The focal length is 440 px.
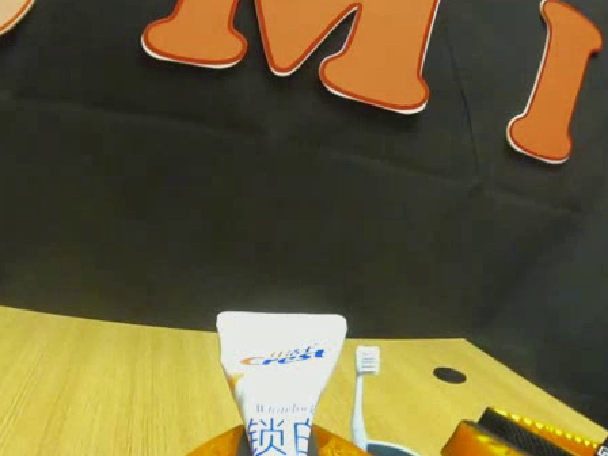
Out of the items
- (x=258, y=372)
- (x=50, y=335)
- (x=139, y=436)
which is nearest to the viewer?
(x=258, y=372)

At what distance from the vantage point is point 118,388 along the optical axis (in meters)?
0.469

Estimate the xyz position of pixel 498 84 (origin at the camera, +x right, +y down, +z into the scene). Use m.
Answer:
(0.307, -0.255, 0.602)

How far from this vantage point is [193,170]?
1.766 ft

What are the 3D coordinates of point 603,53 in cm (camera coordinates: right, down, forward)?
(58.7, -38.8, 63.5)

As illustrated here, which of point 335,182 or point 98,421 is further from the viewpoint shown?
point 335,182

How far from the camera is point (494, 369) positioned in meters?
0.748

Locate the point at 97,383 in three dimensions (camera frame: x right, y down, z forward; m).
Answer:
(-0.257, 0.220, 0.468)

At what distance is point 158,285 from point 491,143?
567mm

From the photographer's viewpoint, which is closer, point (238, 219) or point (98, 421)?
point (98, 421)

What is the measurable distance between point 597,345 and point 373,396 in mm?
594

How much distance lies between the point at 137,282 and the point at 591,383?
38.13 inches

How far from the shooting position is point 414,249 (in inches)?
26.60

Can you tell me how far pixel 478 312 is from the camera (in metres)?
0.772

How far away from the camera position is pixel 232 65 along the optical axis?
0.499 m

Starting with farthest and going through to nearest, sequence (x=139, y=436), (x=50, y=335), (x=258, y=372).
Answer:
(x=50, y=335) > (x=139, y=436) > (x=258, y=372)

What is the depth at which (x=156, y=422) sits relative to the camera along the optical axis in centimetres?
41.9

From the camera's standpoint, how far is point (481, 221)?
0.689 meters

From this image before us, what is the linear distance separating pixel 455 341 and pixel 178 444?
626mm

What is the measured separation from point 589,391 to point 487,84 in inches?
30.88

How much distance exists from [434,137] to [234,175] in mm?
303

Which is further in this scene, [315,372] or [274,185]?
[274,185]

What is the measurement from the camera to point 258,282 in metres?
0.625
